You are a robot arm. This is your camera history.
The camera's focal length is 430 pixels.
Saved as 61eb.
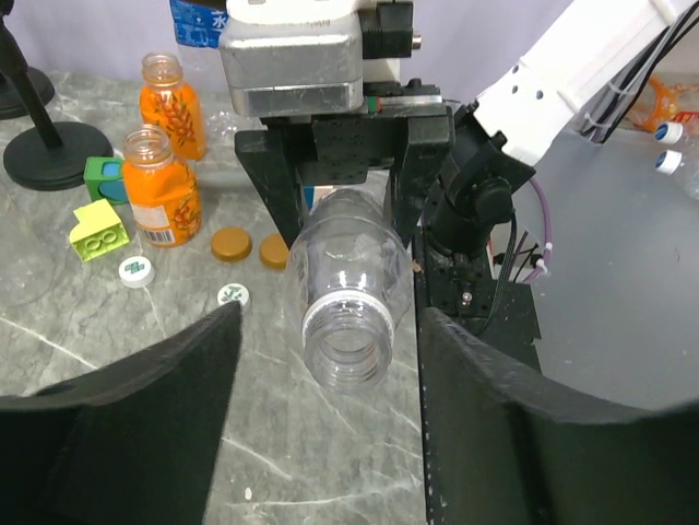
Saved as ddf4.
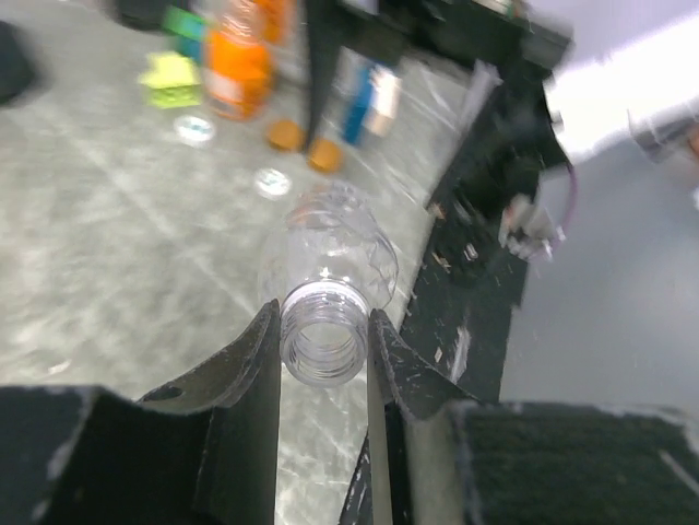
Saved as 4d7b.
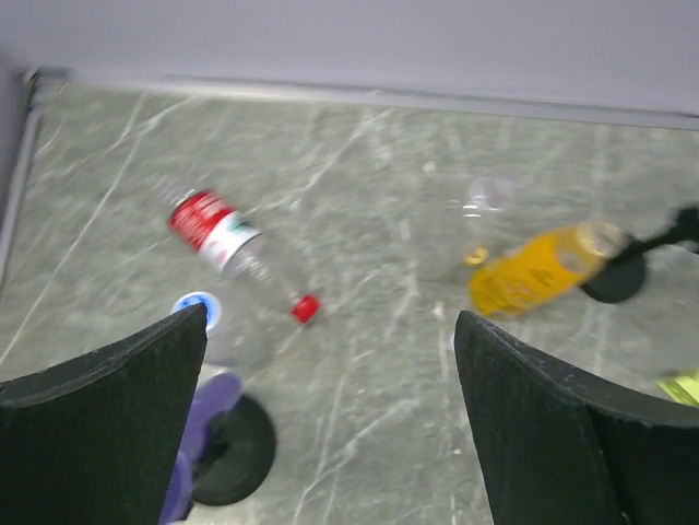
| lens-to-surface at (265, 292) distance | 46.4cm |
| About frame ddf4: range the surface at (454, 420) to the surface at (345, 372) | 9.5cm |
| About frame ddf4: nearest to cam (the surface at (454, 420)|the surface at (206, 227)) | The surface at (454, 420) |
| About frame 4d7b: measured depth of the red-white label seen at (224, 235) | 45.7cm |
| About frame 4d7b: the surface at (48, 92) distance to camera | 55.0cm |
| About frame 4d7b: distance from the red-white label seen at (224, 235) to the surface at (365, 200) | 19.1cm |
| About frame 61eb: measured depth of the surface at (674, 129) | 62.3cm |
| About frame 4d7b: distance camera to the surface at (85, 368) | 8.9cm |
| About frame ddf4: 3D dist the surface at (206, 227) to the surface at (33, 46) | 27.3cm |
